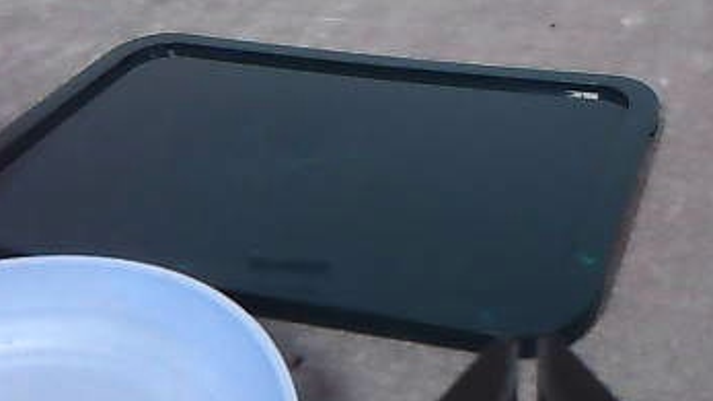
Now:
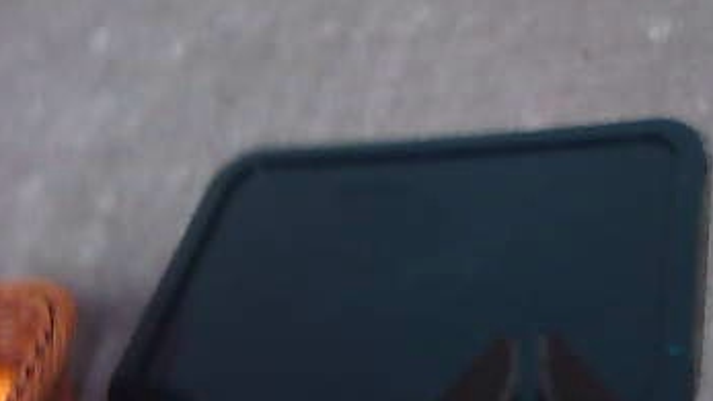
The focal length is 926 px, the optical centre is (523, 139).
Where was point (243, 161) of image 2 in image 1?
[157, 42]
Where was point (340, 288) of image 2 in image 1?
[222, 157]
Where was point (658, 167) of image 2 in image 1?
[606, 115]
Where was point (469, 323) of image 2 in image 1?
[359, 208]
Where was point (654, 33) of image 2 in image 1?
[626, 21]
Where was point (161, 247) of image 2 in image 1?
[33, 97]
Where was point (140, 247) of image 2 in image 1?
[10, 94]
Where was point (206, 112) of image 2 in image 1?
[133, 3]
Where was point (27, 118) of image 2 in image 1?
out of view
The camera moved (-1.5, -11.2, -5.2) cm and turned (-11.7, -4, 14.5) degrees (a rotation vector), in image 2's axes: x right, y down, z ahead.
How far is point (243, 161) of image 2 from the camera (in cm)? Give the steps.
Same point in image 1: (157, 42)
Lens distortion: small
Without the rotation = (157, 42) rotated by (11.7, 4, -14.5) degrees = (182, -59)
Parallax in y = -59 - 161 = -220 px
Pixels from centre = -59 - 139 = -198 px
Depth = (focal length * move down - pixels from centre * move ahead) / parallax = (926 * (-11.2) - (-198) * (-5.2)) / (-220) = (-10371.2 - 1029.6) / (-220) = -11400.8 / (-220) = 51.8 cm
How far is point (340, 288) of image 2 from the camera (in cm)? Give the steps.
Same point in image 1: (222, 157)
Lens distortion: small
Without the rotation = (222, 157) rotated by (11.7, 4, -14.5) degrees = (279, 36)
Parallax in y = 36 - 288 = -252 px
Pixels from centre = 36 - 139 = -103 px
Depth = (focal length * move down - pixels from centre * move ahead) / parallax = (926 * (-11.2) - (-103) * (-5.2)) / (-252) = (-10371.2 - 535.6) / (-252) = -10906.8 / (-252) = 43.3 cm
